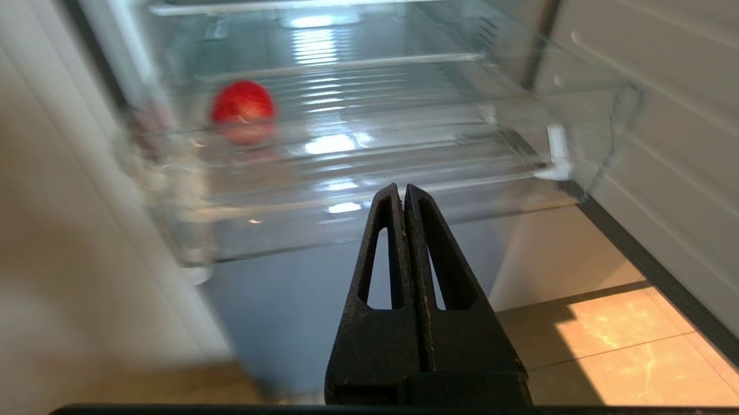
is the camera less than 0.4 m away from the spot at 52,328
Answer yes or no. no
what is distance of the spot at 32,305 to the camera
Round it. The depth is 69 cm.
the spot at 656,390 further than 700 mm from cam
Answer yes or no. yes
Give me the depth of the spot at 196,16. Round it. Depth: 47 cm.
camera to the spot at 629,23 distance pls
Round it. I'd estimate 35 cm.
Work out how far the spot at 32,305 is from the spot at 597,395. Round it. Around 134 cm.
